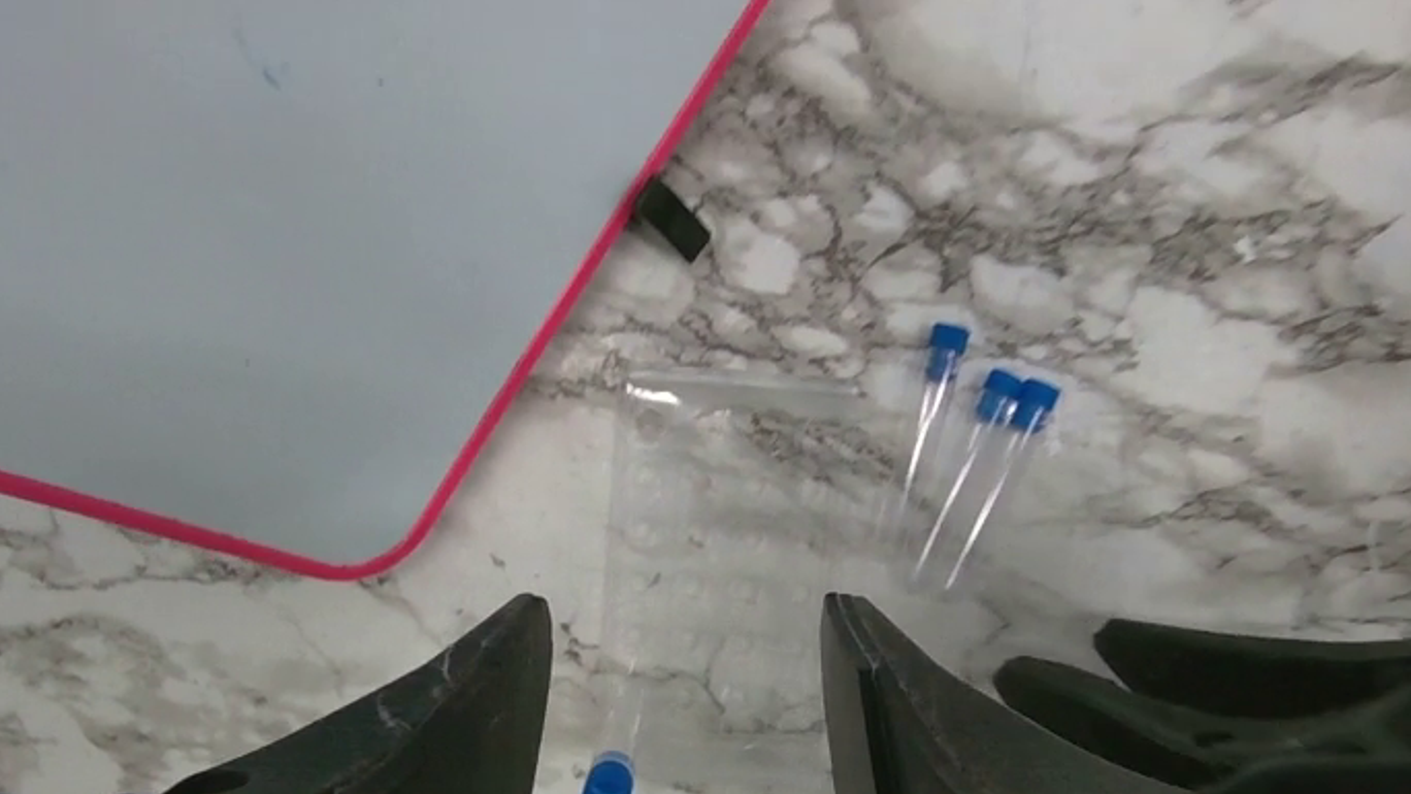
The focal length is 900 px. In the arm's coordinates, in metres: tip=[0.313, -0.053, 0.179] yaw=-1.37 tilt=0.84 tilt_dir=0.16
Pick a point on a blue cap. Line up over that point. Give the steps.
Blue cap: pixel (607, 790)
Spot straight below the gripper: (688, 541)
Gap right in the picture ≈ -0.022 m
Gap up in the picture ≈ -0.058 m
Picture right, in the arm's axes = (cos(yaw), sin(yaw)) = (cos(-1.37), sin(-1.37)) = (0.199, -0.980)
Picture up, in the arm's axes = (-sin(yaw), cos(yaw)) = (0.980, 0.199)
Move = gap right * picture right + gap up * picture up = -0.022 * (0.199, -0.980) + (-0.058) * (0.980, 0.199) = (-0.061, 0.010) m
Target = tip + move = (0.313, -0.053) + (-0.061, 0.010) = (0.252, -0.043) m
Length of the move = sqrt((-0.061)^2 + 0.010^2) = 0.062 m
Already lined up (within 0.02 m)? 0.062 >= 0.02, so no
